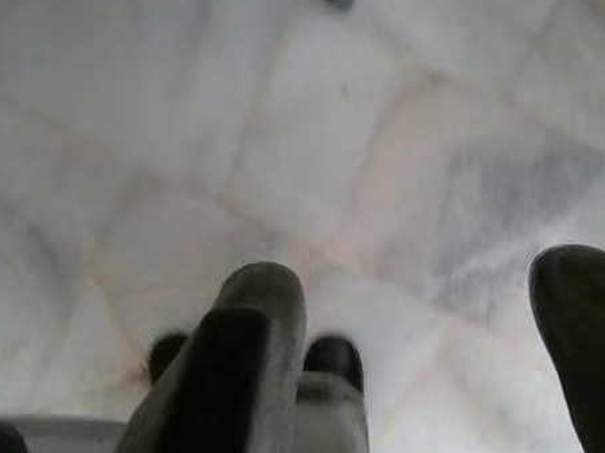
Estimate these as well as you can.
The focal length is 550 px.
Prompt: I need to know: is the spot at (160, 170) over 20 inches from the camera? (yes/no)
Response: yes

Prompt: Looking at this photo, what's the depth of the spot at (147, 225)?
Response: 26.7 inches

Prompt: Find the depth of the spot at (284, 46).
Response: 26.7 inches

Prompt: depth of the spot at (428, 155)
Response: 25.2 inches

